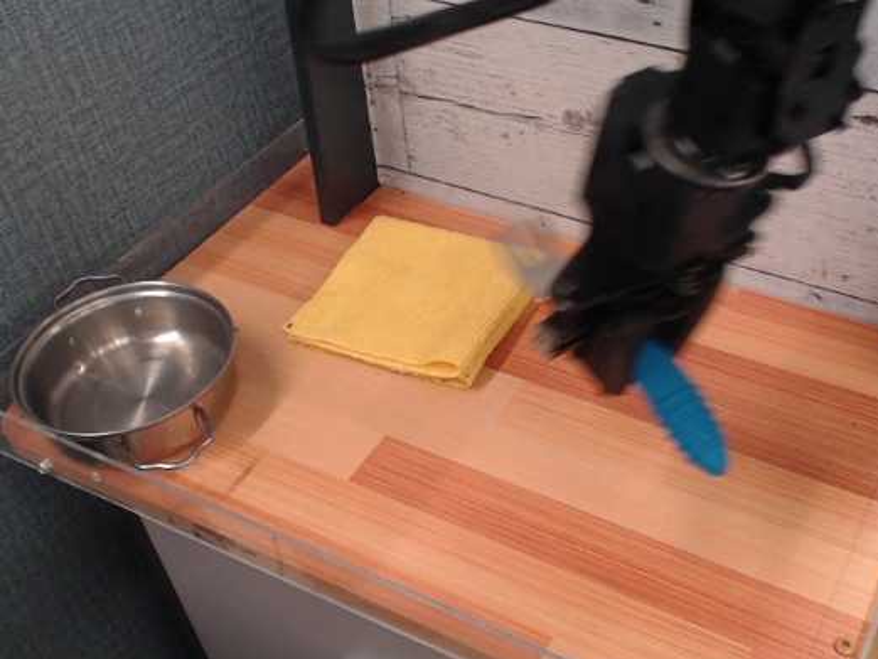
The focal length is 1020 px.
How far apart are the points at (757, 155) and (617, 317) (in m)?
0.07
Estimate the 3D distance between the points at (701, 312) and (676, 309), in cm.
1.1
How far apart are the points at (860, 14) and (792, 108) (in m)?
0.03
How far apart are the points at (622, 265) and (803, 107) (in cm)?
7.9
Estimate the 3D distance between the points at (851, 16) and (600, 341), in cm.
15.2
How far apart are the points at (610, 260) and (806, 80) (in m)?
0.09
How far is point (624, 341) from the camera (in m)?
0.36
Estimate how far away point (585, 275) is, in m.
0.34
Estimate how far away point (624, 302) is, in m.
0.35
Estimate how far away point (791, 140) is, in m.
0.30
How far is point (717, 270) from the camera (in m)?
0.38
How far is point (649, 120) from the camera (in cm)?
32.2
